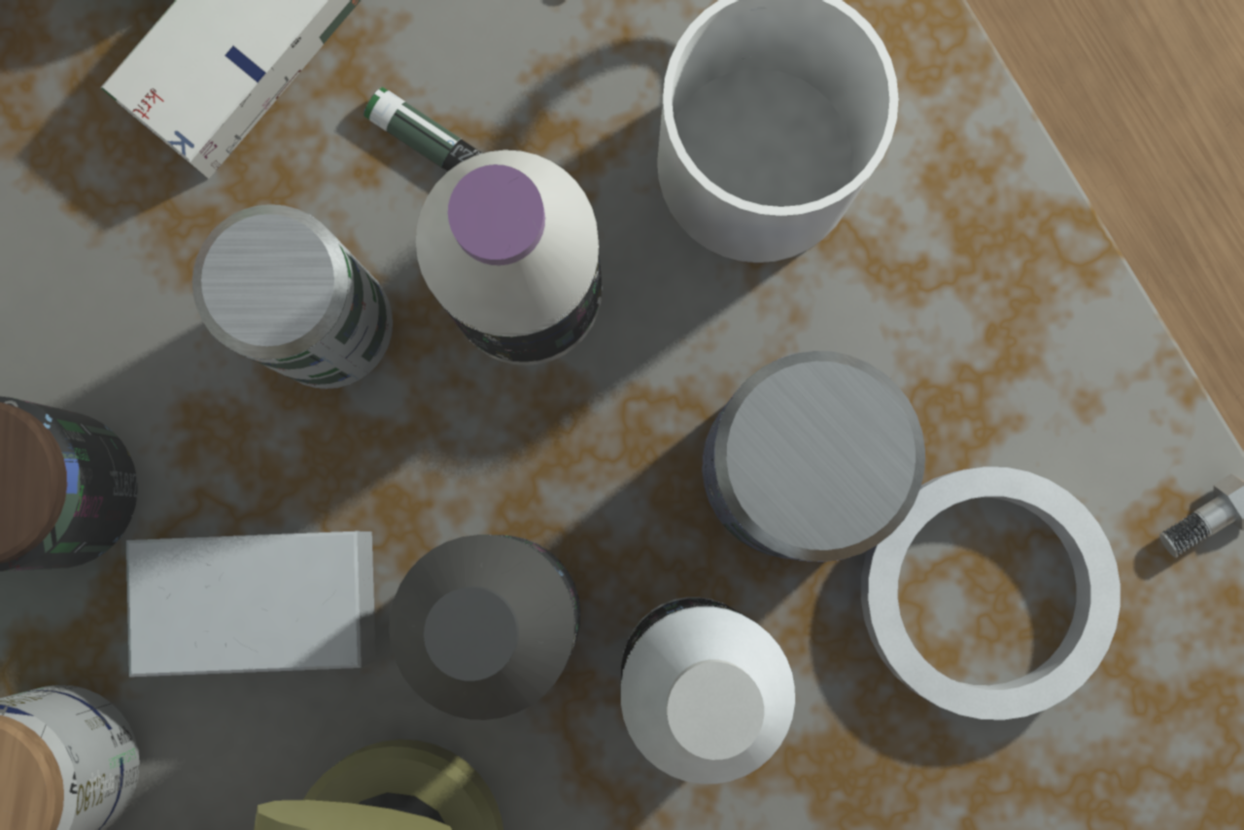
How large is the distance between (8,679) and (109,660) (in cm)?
4.1

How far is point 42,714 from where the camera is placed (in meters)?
0.682

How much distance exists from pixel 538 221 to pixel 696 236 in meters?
0.185

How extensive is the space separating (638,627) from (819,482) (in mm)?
115

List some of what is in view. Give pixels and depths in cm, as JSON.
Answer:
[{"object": "bottle", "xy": [705, 691], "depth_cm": 58.6}, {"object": "battery", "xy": [418, 130], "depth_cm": 76.7}]

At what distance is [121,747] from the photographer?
2.419ft

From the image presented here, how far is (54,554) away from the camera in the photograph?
697 mm

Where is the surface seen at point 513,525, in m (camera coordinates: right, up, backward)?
(-0.044, -0.045, -0.771)

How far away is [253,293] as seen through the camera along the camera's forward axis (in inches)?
25.27

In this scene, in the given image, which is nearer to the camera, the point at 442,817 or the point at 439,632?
the point at 439,632

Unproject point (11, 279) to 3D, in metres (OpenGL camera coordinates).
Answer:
(-0.250, 0.055, -0.777)

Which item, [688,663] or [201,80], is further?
[201,80]

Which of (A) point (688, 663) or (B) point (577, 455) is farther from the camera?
(B) point (577, 455)

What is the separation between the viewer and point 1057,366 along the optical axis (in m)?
0.775

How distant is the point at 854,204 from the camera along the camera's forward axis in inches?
30.67

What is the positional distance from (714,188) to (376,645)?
0.788 feet

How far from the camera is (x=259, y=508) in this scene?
0.771 m

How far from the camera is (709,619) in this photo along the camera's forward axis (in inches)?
25.01
